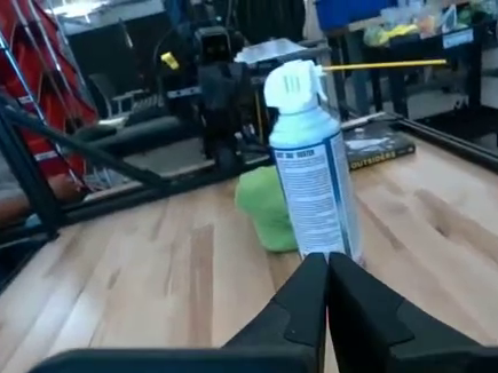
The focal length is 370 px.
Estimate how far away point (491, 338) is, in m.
0.285
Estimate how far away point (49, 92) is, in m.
2.693
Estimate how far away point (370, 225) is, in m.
0.478
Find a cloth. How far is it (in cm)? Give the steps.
Pixel: (258, 193)
Edges: (251, 172), (274, 251)
Span in the image = √((274 − 251)² + (251 − 172)²) = 82 px
Physical span ≈ 10.4 cm
Distance from the camera = focal length × physical span ÷ span in the image = 370 × 10.4 ÷ 82 = 46.9 cm
